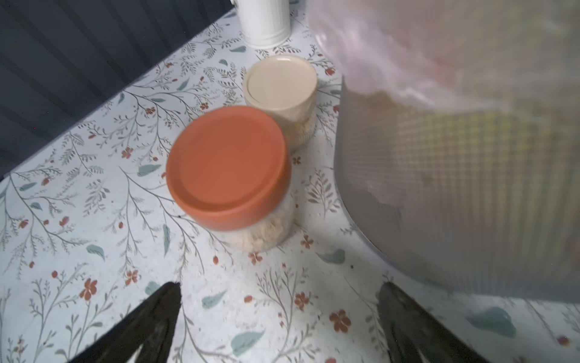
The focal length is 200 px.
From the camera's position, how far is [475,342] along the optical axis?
0.527 ft

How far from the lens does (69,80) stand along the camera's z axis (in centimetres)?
34.6

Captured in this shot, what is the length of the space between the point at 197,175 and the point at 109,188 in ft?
0.743

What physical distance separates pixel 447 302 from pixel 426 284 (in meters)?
0.018

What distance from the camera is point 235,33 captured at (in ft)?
1.303

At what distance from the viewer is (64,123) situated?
368mm

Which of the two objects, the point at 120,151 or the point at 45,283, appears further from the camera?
the point at 120,151

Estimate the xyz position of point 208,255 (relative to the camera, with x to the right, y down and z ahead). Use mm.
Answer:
(-76, 76, 213)

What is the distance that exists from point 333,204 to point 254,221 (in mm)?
125

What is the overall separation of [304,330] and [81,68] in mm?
503

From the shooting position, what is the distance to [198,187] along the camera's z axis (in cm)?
11.9

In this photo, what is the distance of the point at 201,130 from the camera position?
136mm

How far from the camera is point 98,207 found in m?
0.255

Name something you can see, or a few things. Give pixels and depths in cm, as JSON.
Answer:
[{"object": "terracotta lid", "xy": [227, 166], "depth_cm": 12.3}, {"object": "cream lid", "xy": [280, 82], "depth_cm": 21.0}]

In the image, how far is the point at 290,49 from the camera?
0.349 m

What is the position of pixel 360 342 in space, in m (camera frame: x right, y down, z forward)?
(0.066, 0.127, 0.168)

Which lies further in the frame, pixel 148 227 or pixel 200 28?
pixel 200 28
